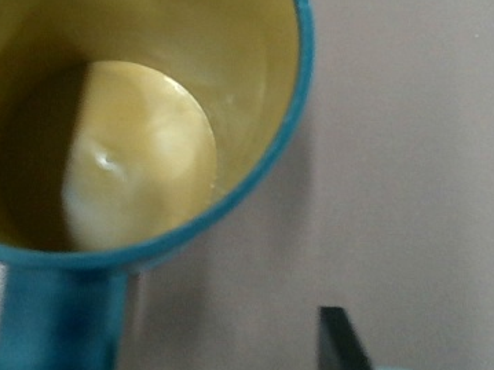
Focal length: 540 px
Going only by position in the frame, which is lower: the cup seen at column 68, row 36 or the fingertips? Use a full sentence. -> In the frame, the fingertips appear lower than the cup seen at column 68, row 36.
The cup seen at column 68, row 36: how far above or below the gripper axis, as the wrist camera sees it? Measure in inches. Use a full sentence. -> Viewed through the wrist-mounted camera, the cup is displaced vertically from the gripper's boresight by 3 inches up.
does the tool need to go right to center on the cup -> no
